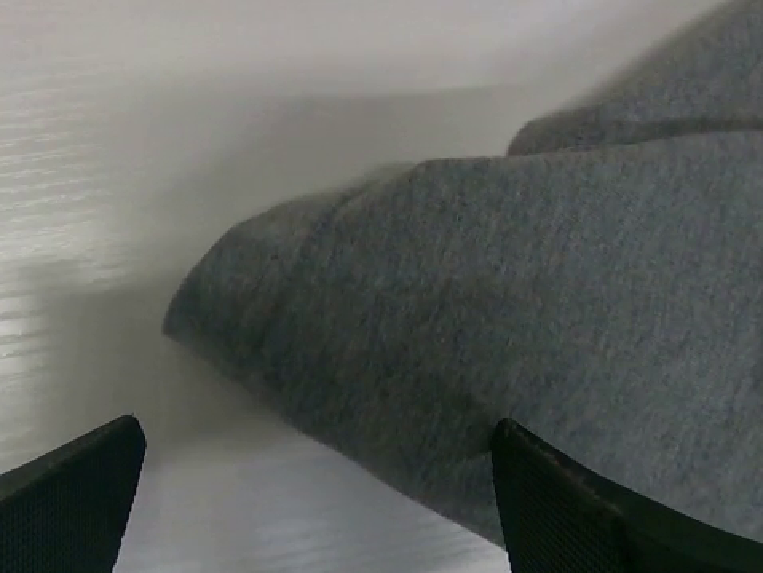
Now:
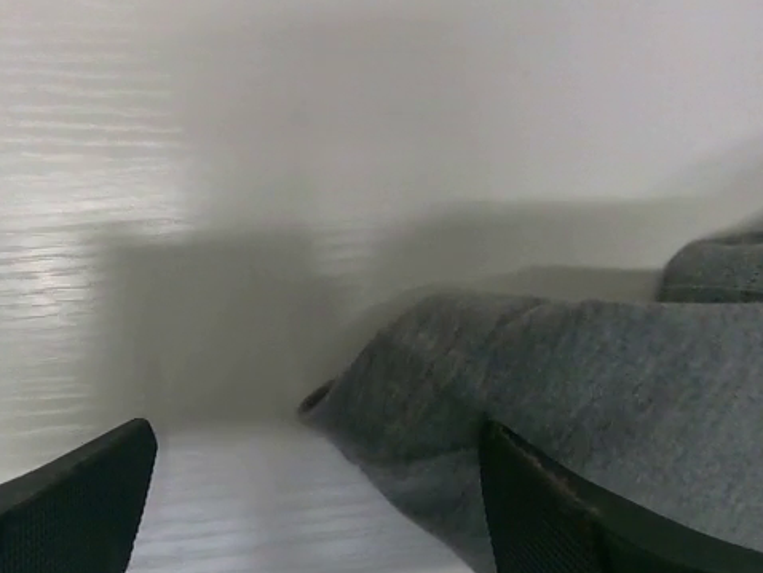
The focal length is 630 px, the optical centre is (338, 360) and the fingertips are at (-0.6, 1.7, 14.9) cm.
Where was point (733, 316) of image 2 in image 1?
[557, 162]
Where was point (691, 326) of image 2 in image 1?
[519, 174]
